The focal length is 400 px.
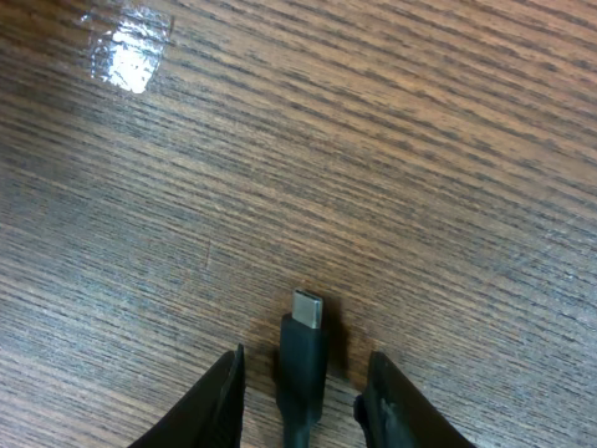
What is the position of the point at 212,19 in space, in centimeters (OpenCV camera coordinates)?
(-1.9, -4.4, 8.7)

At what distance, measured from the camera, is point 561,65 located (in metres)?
0.08

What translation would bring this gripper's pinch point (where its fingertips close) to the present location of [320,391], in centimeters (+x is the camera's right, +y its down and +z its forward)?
(0.4, 0.6, 0.2)

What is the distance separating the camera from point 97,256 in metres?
0.10

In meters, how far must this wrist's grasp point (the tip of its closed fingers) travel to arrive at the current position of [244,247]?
0.03

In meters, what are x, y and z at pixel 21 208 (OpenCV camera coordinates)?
(-0.067, -0.004, 0.099)

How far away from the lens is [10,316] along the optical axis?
0.10m

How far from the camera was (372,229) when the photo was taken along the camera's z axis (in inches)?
3.60

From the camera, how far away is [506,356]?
9.4cm

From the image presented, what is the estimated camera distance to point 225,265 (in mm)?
96

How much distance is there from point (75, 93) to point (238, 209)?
0.05 metres

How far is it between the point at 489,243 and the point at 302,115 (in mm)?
51

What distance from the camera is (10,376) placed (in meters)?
0.11

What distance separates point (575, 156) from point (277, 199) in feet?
0.21

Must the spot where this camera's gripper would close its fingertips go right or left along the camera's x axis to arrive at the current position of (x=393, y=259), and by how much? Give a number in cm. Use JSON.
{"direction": "right", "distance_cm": 2.0}

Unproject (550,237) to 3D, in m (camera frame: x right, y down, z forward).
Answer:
(0.056, 0.003, 0.088)

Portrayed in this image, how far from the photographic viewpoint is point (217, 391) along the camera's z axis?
0.235ft

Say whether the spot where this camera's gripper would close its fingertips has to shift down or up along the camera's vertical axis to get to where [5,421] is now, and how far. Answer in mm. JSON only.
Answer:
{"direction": "down", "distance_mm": 19}

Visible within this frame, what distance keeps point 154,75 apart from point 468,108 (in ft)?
0.23

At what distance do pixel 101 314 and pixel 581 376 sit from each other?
117mm

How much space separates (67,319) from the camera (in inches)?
4.06

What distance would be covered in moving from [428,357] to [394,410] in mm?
32
